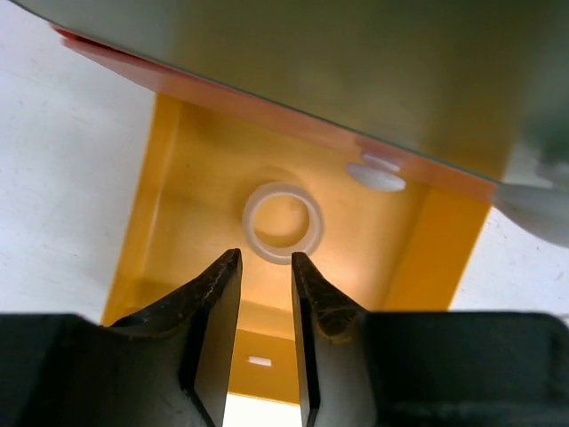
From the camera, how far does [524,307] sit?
27.6 centimetres

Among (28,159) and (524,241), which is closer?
(28,159)

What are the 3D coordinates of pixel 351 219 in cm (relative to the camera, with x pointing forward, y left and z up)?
(24.3, -5.1, -0.2)

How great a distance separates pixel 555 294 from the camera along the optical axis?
278mm

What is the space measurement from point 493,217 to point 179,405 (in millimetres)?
264

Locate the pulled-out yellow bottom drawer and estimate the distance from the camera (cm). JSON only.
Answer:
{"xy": [170, 187], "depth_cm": 22.3}

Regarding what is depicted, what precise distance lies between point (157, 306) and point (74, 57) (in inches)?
7.32

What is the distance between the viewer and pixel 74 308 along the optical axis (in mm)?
232

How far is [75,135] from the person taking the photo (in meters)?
0.210

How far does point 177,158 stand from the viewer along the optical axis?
220mm

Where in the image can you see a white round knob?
(376, 175)

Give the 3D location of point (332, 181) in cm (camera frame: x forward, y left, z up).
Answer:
(23.5, -3.6, 2.3)

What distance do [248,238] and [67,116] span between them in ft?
0.437

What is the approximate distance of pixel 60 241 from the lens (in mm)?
222

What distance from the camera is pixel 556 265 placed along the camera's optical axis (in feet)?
0.891

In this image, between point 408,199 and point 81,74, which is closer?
point 81,74

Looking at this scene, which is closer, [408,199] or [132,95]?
[132,95]

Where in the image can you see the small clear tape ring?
(283,222)

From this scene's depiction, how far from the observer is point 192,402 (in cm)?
7.0
